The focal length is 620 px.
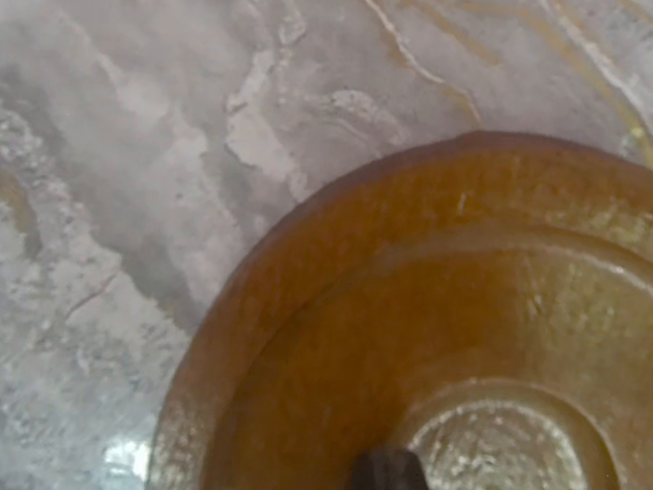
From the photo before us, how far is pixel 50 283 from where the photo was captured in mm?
109

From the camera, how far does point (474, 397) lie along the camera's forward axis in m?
0.098

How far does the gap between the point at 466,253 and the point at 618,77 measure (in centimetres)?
3.7

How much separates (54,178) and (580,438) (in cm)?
9.0

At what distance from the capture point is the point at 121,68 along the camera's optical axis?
98mm

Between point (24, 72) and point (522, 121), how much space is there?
0.078 m

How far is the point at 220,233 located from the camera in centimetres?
10.4

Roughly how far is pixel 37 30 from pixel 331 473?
0.078 metres

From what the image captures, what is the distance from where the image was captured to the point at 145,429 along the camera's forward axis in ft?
0.377

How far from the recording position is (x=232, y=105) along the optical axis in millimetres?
98

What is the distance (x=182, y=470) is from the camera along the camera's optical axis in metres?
0.105

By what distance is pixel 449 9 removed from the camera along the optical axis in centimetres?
9.2

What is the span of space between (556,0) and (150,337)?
83 mm

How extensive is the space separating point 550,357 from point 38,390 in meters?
0.083

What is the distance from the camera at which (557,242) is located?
90mm

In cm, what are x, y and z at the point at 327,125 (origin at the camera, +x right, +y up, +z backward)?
(0.0, 1.8, -9.8)

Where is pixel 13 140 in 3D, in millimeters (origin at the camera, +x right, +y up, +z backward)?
(-49, 16, -103)

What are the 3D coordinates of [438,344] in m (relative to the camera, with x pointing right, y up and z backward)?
(0.017, -0.013, -0.096)
